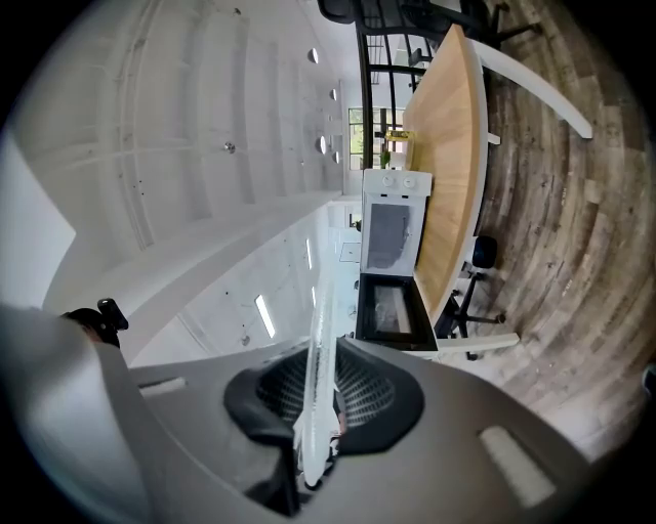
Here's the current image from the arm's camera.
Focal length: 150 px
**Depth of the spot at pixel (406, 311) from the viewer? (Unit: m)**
0.46 metres

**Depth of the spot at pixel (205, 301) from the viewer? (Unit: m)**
2.15 metres

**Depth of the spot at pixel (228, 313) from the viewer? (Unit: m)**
2.55 metres

